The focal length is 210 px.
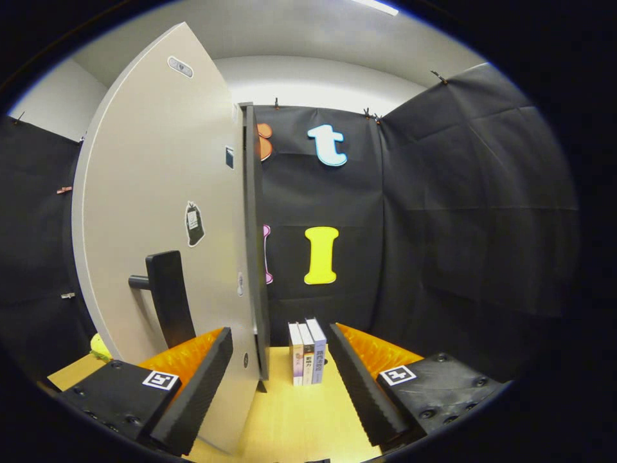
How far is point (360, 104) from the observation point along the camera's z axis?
0.982m

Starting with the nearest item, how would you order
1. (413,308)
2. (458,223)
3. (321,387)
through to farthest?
(321,387) < (458,223) < (413,308)

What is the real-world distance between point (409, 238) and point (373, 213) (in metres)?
0.219

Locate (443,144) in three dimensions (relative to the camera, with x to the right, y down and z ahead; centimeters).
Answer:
(55.0, -39.4, 63.7)

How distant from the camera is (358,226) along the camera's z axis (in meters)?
0.948

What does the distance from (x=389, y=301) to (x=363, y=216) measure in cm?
47.8

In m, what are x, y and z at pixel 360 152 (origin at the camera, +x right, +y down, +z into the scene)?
(0.269, -0.444, 0.958)

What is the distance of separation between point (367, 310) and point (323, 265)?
37.2 centimetres

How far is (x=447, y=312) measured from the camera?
62.8 centimetres

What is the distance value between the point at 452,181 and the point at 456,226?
7.45 inches

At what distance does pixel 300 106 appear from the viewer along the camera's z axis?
35.15 inches

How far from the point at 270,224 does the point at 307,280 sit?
317 millimetres

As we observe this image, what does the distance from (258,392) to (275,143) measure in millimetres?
1109

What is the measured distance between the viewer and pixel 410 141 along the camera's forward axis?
80.0cm

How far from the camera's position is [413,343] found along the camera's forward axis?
0.737 m

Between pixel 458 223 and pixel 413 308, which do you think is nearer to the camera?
pixel 458 223

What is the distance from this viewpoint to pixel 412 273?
82.4 centimetres

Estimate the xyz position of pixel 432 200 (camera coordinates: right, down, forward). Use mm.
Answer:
(504, -143, 740)

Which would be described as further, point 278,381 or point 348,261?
point 348,261

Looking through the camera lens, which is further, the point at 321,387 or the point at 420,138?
the point at 420,138

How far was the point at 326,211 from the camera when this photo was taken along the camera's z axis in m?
0.914

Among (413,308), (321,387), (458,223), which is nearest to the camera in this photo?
(321,387)

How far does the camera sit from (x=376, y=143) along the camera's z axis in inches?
38.28
